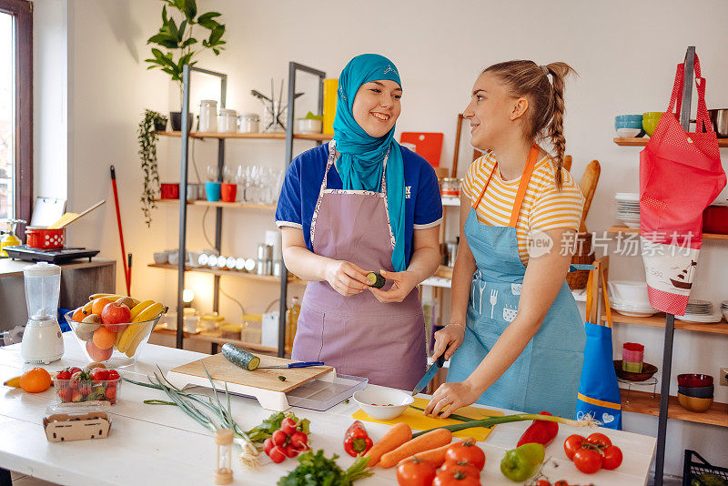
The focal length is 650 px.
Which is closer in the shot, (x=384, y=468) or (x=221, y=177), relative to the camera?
(x=384, y=468)

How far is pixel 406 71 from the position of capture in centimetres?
388

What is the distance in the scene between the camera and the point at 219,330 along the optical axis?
4.34m

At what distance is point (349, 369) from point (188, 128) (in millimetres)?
2550

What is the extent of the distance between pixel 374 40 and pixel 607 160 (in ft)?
5.11

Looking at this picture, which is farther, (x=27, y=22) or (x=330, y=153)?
(x=27, y=22)

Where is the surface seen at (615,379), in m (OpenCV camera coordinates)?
(1.13, 0.61, 2.90)

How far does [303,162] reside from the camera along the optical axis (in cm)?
208

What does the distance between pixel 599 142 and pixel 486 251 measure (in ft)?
6.37

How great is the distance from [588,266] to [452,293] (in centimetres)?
48

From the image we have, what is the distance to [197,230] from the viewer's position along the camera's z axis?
4.64 metres

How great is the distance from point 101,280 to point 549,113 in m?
2.77

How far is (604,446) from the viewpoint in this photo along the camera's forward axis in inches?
52.1

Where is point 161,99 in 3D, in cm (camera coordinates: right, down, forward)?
(-142, -101, 455)

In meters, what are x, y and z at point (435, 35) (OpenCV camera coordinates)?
(0.42, -1.22, 3.80)

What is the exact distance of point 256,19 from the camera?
4.30m

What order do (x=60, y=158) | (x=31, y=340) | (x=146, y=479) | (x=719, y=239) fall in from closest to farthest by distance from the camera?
(x=146, y=479), (x=31, y=340), (x=719, y=239), (x=60, y=158)

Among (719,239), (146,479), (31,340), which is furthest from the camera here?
(719,239)

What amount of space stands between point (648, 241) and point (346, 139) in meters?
1.63

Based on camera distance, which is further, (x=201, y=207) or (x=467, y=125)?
(x=201, y=207)

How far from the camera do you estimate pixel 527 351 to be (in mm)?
1828

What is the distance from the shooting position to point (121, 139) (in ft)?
14.0

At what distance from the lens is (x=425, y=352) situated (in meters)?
2.17
